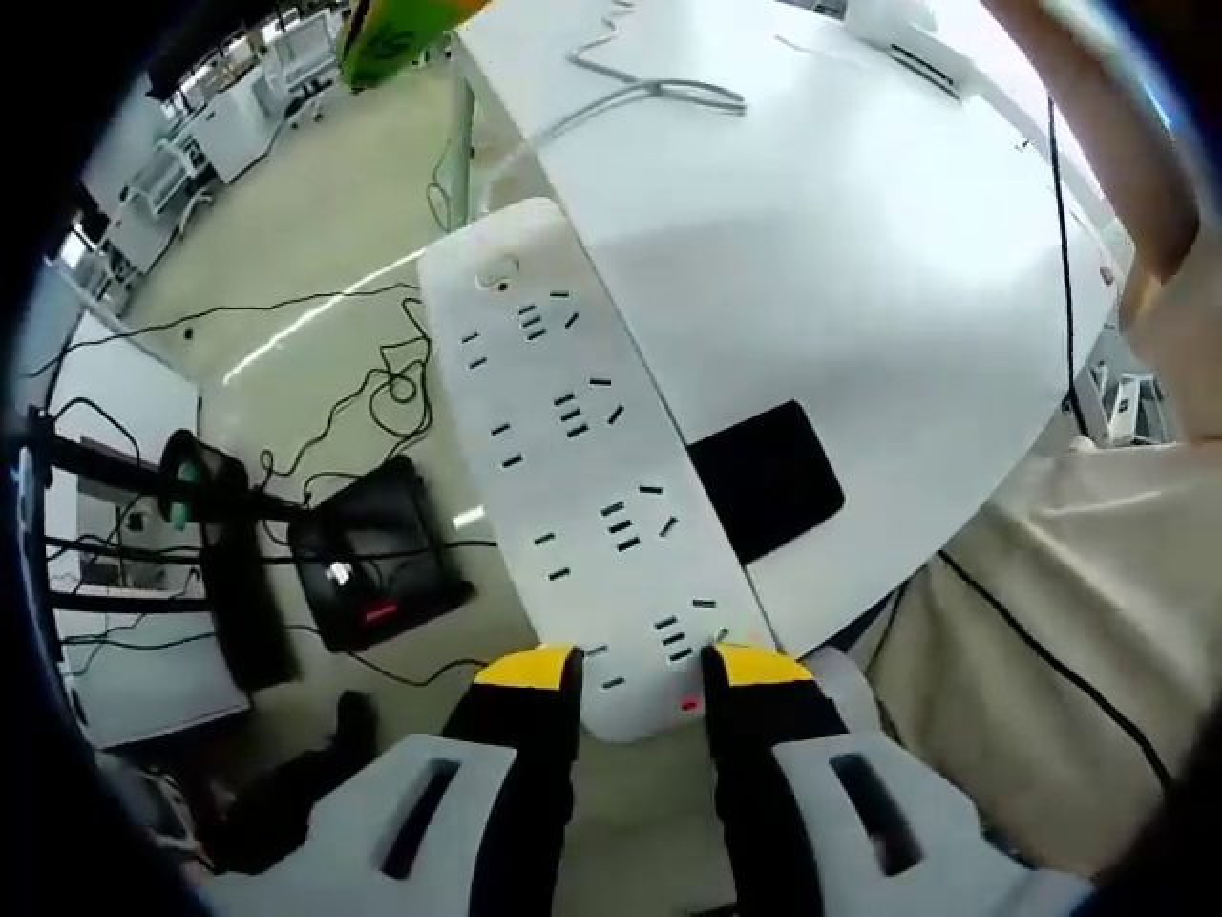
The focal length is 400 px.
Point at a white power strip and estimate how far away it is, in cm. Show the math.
Pixel: (625, 572)
Endpoints: (489, 515), (673, 427)
Span in pixels = sqrt((673 - 489)^2 + (515 - 427)^2) = 204 px
Physical span: about 7.1 cm
Depth = focal length * physical span / span in pixels = 400 * 7.1 / 204 = 13.9 cm
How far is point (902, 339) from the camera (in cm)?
17.6
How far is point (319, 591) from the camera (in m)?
0.70
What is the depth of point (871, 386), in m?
0.17
